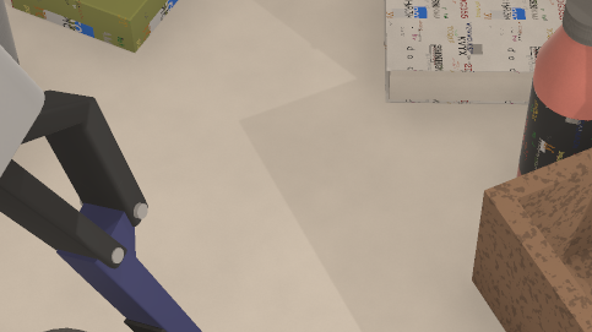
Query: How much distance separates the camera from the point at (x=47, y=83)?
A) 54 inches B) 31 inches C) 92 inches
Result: B
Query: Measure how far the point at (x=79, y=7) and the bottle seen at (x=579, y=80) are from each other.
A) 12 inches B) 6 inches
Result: A
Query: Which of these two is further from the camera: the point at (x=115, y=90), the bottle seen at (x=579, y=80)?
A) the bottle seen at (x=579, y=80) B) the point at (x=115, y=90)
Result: B
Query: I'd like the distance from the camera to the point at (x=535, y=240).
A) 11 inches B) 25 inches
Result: B
